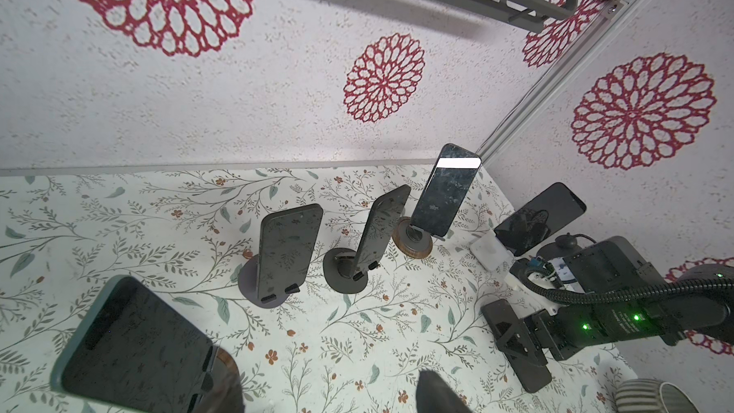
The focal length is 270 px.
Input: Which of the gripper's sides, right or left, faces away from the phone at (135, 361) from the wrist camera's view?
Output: Right
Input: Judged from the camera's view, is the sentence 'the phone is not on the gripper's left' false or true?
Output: False
